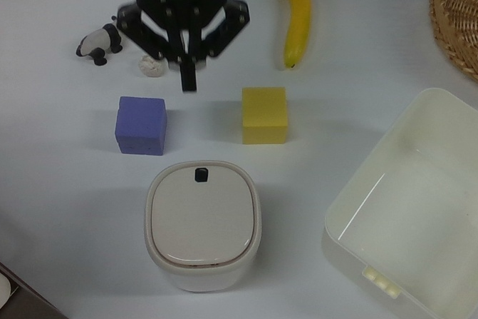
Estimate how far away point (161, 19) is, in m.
0.589
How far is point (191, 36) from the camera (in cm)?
59.7
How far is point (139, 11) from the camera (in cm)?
58.9
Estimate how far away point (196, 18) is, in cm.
58.2
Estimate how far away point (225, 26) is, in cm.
60.5
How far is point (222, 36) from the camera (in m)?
0.606
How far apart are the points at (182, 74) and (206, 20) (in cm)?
6.8
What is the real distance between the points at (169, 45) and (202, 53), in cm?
3.7
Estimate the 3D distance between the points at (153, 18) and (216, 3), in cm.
6.1
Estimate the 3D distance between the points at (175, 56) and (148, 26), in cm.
3.9
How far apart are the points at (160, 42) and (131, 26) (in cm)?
4.0
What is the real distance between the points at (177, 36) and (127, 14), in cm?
5.0
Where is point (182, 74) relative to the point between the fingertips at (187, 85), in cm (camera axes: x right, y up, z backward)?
-0.3, 1.0, 2.4
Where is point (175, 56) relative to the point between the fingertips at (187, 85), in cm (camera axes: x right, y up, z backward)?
-0.8, 2.6, 4.0
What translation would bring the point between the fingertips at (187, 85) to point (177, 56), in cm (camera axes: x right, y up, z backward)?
-0.6, 2.7, 4.1
